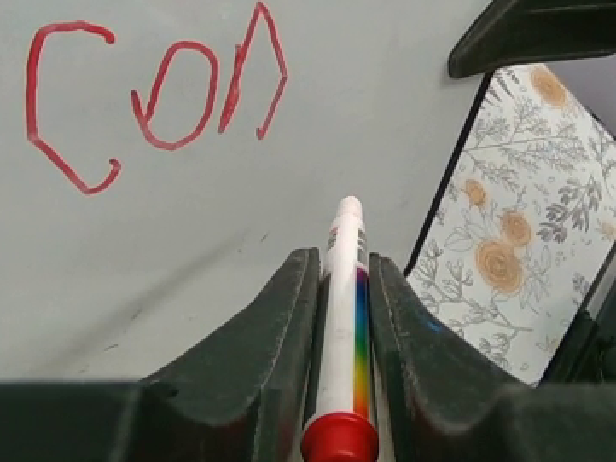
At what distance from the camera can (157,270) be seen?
0.812 ft

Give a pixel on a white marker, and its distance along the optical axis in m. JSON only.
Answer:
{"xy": [338, 321], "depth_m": 0.119}

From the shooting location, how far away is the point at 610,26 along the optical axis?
0.272m

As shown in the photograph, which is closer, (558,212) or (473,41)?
(473,41)

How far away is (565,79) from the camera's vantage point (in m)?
0.619

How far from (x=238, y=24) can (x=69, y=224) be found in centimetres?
8.0

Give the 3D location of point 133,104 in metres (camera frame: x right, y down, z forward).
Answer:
(-0.050, -0.036, 0.194)

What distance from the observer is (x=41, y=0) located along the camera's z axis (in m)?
0.160

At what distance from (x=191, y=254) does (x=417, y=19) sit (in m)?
0.120

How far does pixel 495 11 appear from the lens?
0.256 metres

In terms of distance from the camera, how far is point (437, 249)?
42.6 centimetres

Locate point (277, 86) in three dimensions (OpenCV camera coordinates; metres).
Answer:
(-0.010, -0.048, 0.222)

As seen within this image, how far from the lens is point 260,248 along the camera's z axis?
0.905 ft

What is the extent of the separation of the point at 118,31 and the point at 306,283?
9.6cm

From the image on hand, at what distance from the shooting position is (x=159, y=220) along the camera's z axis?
231 mm

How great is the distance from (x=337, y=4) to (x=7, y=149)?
10.8 centimetres

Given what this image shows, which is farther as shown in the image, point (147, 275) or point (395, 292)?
point (147, 275)

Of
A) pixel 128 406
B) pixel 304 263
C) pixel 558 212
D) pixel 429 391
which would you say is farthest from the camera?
pixel 558 212
